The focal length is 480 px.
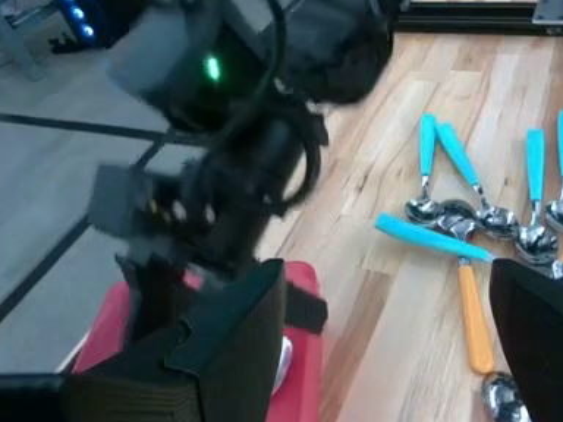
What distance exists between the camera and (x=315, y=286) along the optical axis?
404 mm

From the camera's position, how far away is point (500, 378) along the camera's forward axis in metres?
0.343

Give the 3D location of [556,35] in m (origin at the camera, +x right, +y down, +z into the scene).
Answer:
(0.404, -0.258, 0.642)

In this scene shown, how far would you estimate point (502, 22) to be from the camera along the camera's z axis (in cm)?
68.0

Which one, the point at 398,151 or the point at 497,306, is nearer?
the point at 497,306

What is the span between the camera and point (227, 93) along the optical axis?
0.872ft

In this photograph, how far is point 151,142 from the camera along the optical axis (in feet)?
7.677

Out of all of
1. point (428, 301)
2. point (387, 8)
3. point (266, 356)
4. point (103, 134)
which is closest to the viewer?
point (266, 356)

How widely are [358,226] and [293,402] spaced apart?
0.642 feet

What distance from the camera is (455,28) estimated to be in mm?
719

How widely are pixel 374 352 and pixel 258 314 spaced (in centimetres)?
33.8

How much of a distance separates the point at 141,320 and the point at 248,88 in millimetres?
156

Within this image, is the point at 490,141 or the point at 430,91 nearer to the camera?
the point at 490,141

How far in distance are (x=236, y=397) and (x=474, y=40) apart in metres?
0.745

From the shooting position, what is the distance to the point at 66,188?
88.97 inches

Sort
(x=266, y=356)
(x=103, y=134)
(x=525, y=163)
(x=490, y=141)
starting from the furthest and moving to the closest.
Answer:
(x=103, y=134)
(x=490, y=141)
(x=525, y=163)
(x=266, y=356)

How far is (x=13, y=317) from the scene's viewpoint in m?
1.785

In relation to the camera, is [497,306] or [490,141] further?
[490,141]

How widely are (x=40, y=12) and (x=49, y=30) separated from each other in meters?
0.377

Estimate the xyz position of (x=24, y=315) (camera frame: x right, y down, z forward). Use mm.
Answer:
(-878, 361, 1771)

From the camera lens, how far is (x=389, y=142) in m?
0.579

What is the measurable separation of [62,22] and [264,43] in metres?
3.921

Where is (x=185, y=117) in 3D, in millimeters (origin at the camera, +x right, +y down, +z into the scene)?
(-51, -51, 265)
